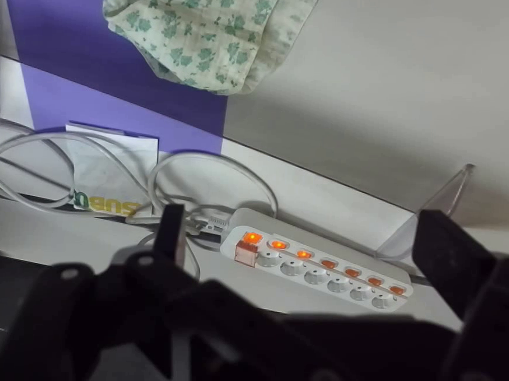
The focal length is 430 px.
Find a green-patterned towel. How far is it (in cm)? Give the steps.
Location: (210, 16)
Opposite edges: (110, 27), (301, 27)
Span in the image = 301 − 110 = 191 px
Actual span ≈ 20.2 cm
Distance = focal length × actual span / span in the image = 430 × 20.2 / 191 = 45.5 cm
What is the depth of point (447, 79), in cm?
48.6
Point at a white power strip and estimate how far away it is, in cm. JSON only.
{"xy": [267, 244], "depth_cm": 62.2}
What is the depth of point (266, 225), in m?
0.614
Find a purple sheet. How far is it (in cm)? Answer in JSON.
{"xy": [68, 45], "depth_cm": 50.5}
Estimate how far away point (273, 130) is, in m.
0.551
